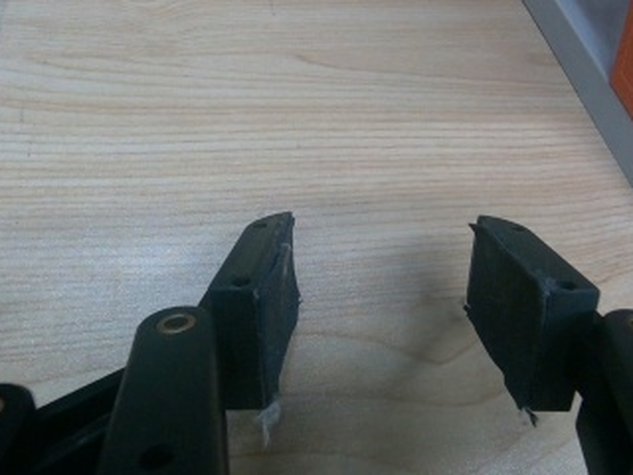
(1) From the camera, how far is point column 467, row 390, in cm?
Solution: That's 10.2 cm.
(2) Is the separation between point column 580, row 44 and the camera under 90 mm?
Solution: No.
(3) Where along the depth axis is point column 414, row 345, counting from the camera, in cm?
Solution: The depth is 10.7 cm.
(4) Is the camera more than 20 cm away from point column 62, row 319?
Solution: No.
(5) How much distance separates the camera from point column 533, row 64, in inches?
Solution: Its depth is about 6.4 in.
